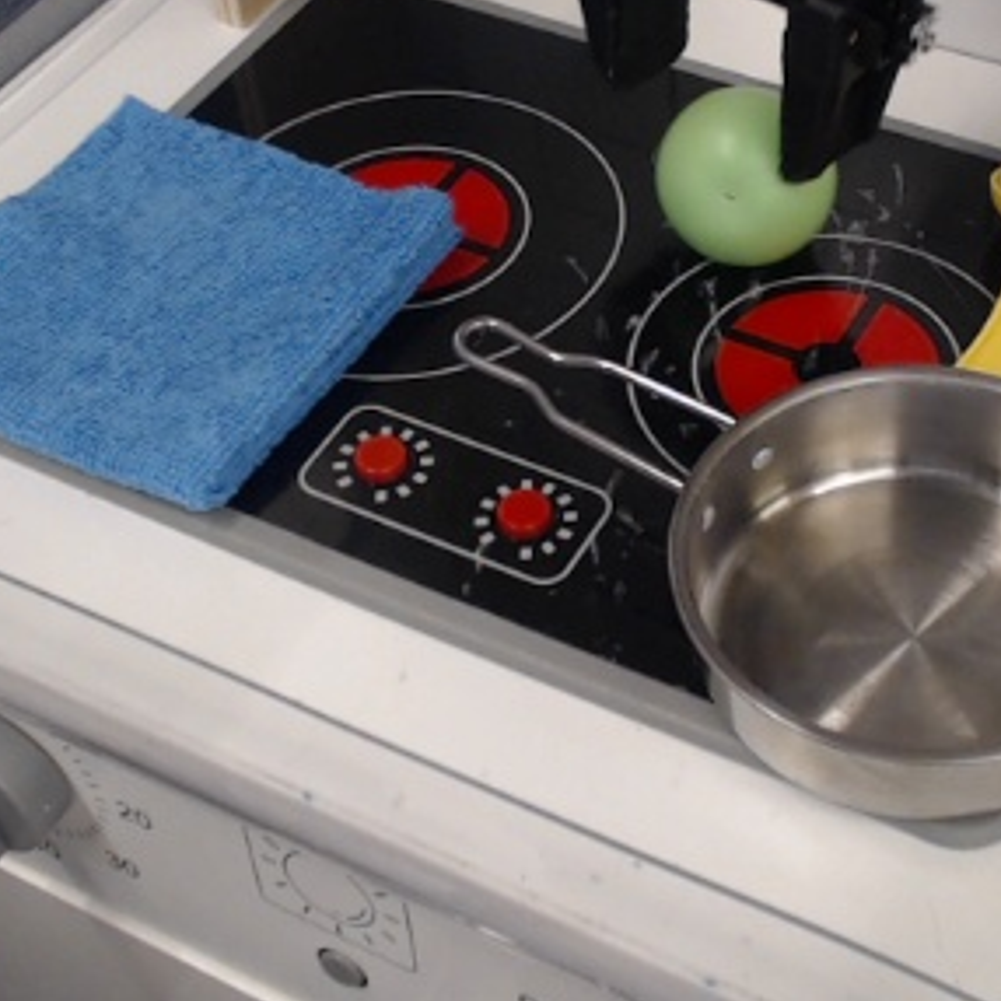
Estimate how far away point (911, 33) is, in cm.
44.5
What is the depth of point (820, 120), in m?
0.461
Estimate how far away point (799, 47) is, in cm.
45.3
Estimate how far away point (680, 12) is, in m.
0.513
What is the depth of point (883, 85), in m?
0.476
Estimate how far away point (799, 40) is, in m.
0.452
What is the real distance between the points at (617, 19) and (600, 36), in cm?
0.7
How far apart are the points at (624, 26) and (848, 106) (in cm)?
5.9
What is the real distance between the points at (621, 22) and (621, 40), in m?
0.005
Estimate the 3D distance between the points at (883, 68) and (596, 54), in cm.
7.2
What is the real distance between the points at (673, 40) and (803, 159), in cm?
6.2
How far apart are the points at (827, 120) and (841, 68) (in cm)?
1.5
